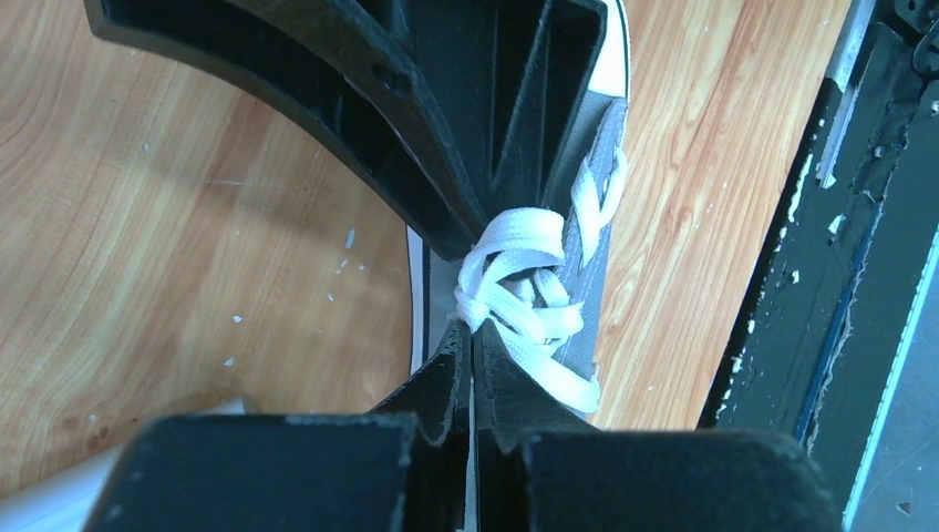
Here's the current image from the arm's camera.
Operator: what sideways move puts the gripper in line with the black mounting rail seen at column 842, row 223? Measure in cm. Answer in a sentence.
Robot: The left-right offset of the black mounting rail seen at column 842, row 223 with respect to the end effector is 22.4 centimeters to the right.
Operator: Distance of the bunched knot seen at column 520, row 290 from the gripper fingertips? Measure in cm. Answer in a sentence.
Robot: Measured from the fingertips, the bunched knot seen at column 520, row 290 is 1.9 centimeters away.
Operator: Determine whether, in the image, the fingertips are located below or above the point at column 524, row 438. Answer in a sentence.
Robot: The fingertips appear above the point at column 524, row 438 in the image.
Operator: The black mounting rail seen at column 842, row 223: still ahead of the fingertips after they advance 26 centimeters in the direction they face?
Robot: no
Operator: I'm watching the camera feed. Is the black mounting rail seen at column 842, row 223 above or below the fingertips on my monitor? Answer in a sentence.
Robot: In the photo, the black mounting rail seen at column 842, row 223 is above the fingertips.
